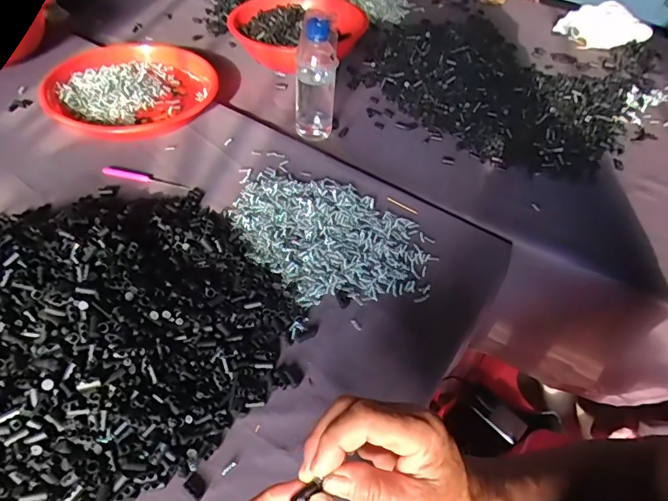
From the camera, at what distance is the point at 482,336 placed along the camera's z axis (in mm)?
758

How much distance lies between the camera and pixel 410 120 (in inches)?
31.59

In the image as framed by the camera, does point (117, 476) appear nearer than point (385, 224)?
Yes

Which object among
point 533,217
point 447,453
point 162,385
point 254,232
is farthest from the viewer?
point 533,217

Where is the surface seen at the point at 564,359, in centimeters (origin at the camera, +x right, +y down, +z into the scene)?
(35.4, 16.7, 70.6)

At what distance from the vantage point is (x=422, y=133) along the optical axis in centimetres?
76.0

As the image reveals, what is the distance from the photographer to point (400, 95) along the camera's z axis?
0.836m

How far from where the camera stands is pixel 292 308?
49.4cm

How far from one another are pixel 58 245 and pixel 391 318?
0.349 meters

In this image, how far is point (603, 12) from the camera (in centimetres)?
93.9

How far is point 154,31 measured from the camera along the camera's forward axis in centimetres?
94.8

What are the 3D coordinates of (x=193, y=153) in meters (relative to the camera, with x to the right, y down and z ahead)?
(-0.198, -0.137, 0.664)

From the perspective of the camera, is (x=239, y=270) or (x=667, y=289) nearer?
(x=239, y=270)

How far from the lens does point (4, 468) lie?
1.158ft

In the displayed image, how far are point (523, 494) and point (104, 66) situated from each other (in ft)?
2.749

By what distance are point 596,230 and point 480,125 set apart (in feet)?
0.794

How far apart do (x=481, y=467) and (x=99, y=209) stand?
46.6 cm

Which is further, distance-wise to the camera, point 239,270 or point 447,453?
point 239,270

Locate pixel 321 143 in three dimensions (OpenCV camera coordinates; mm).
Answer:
(-19, -171, 752)

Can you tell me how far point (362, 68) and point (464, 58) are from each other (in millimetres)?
196

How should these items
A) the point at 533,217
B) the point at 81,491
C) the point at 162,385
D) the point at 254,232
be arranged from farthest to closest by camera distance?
the point at 533,217 > the point at 254,232 > the point at 162,385 > the point at 81,491

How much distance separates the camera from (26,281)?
0.440 meters

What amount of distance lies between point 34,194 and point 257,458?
0.430 metres
